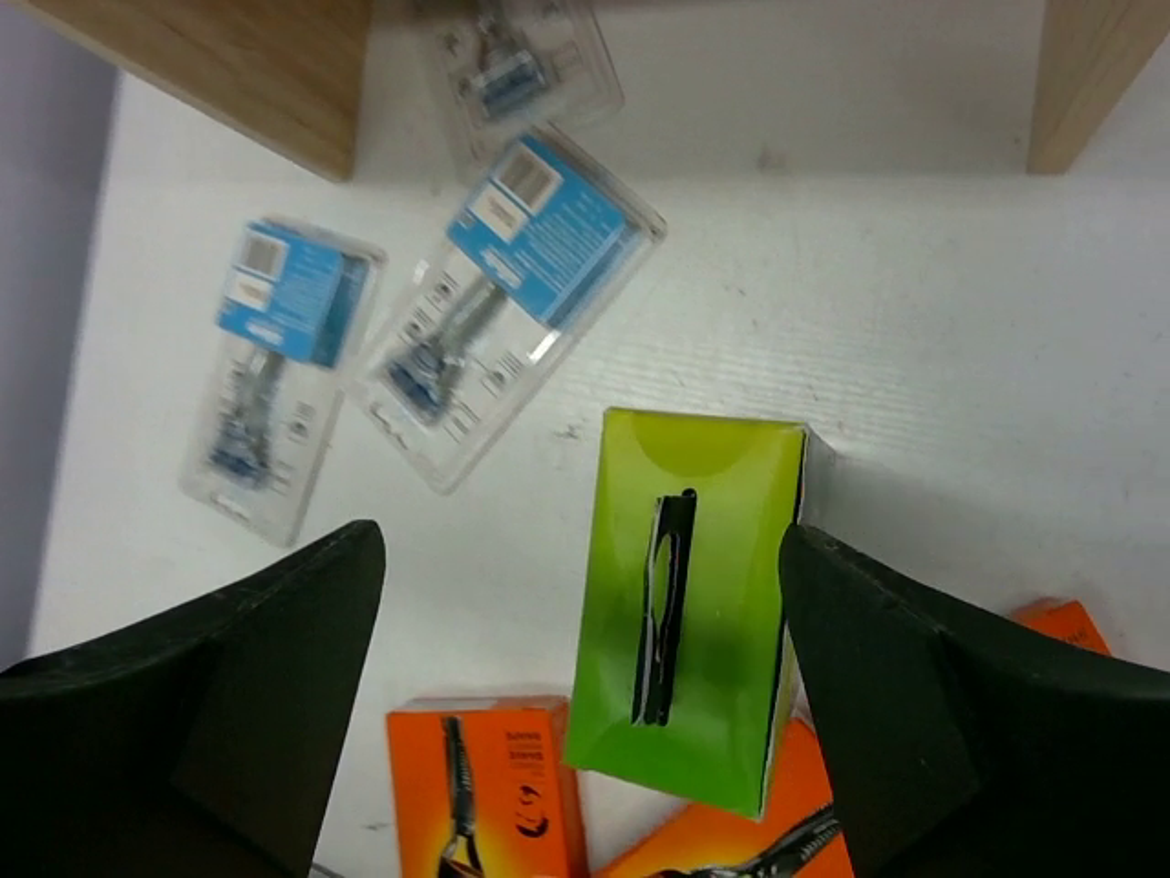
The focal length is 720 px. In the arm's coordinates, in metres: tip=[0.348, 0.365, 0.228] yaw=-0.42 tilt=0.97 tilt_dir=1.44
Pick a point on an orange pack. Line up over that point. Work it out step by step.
Orange pack: pixel (485, 791)
Where the gripper would land: (626, 515)
Gap right in the picture ≈ -0.129 m
Gap up in the picture ≈ -0.157 m
Picture right, in the arm's axes = (cos(yaw), sin(yaw)) = (cos(-0.42), sin(-0.42)) = (0.913, -0.408)
Picture up, in the arm's axes = (-sin(yaw), cos(yaw)) = (0.408, 0.913)
Move = gap right × picture right + gap up × picture up = -0.129 × (0.913, -0.408) + (-0.157) × (0.408, 0.913) = (-0.182, -0.091) m
New position = tip + move = (0.348, 0.365) + (-0.182, -0.091) = (0.166, 0.274) m
Length of the move = √((-0.182)² + (-0.091)²) = 0.203 m
Lined up before the move (within 0.02 m)? 0.203 ≥ 0.02, so no
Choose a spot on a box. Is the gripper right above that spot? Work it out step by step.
Box: pixel (684, 659)
Where the gripper would land: (626, 515)
Gap right in the picture ≈ 0.015 m
Gap up in the picture ≈ -0.036 m
Picture right, in the arm's axes = (cos(yaw), sin(yaw)) = (cos(-0.42), sin(-0.42)) = (0.913, -0.408)
Picture up, in the arm's axes = (-sin(yaw), cos(yaw)) = (0.408, 0.913)
Move = gap right × picture right + gap up × picture up = 0.015 × (0.913, -0.408) + (-0.036) × (0.408, 0.913) = (-0.001, -0.039) m
New position = tip + move = (0.348, 0.365) + (-0.001, -0.039) = (0.347, 0.326) m
Length of the move = √((-0.001)² + (-0.039)²) = 0.039 m
Lined up (within 0.02 m)? 0.039 ≥ 0.02, so no
